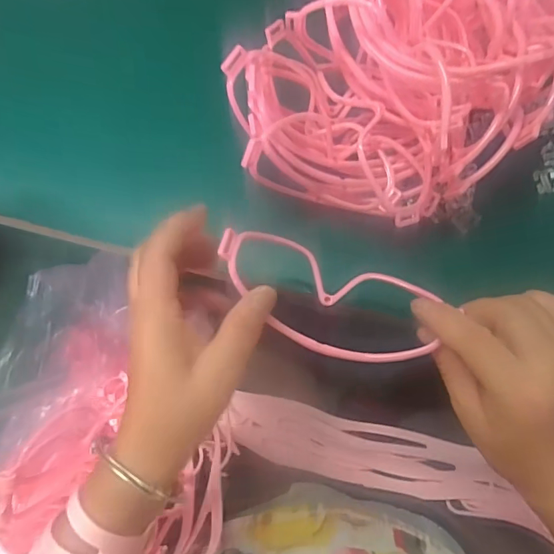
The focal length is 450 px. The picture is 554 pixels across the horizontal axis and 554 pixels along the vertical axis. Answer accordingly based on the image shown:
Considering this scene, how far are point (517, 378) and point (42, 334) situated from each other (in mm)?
718

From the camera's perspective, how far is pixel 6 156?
2.219 feet

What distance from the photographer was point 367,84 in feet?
1.039

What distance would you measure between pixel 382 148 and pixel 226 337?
0.587 feet

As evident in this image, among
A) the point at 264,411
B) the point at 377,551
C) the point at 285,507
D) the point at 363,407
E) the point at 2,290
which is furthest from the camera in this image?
the point at 2,290

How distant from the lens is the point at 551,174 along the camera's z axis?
35.9cm

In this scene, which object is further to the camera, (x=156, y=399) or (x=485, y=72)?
(x=485, y=72)

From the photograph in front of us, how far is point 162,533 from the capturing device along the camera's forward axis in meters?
0.335

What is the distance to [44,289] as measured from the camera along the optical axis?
734mm

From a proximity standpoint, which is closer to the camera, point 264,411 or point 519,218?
point 519,218

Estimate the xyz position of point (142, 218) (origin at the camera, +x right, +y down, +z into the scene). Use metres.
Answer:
(-0.249, -0.107, 0.838)

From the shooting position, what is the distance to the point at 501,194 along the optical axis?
13.87 inches

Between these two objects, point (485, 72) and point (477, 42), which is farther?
point (477, 42)

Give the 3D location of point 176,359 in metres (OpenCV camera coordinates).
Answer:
(-0.051, 0.042, 0.232)

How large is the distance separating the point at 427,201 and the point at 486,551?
301mm

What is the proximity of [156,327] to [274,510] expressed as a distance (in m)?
0.226

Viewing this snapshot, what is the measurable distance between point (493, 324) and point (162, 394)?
0.181 meters

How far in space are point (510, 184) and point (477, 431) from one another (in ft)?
0.651

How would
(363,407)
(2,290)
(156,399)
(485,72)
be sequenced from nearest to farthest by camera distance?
1. (156,399)
2. (485,72)
3. (363,407)
4. (2,290)

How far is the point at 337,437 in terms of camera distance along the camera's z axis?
451mm

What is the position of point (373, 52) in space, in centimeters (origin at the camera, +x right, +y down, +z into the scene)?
(6.3, -14.7, 29.9)

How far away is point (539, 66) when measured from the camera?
1.000 feet

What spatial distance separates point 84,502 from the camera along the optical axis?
0.796 feet
